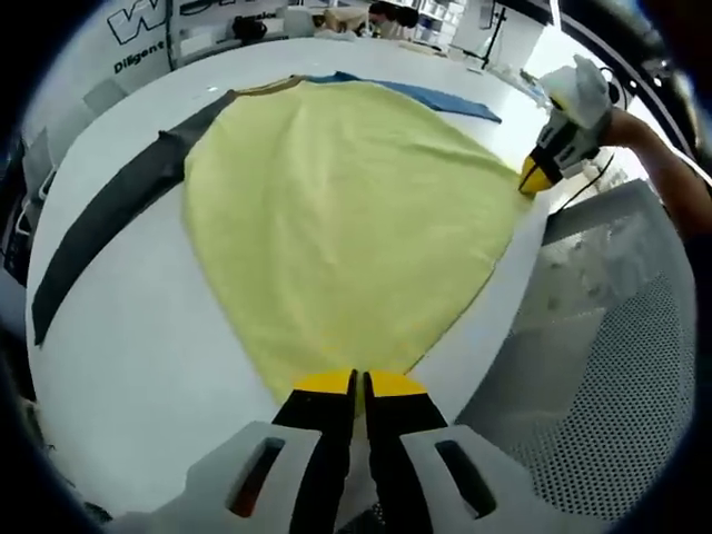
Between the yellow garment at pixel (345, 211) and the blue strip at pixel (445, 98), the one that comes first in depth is the yellow garment.
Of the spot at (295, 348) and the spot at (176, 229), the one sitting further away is the spot at (176, 229).
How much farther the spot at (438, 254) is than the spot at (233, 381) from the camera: 0.06m.
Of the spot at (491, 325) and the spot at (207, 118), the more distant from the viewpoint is the spot at (207, 118).
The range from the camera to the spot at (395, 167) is 0.21m.
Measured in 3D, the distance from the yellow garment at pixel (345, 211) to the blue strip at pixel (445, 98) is 0.41m.
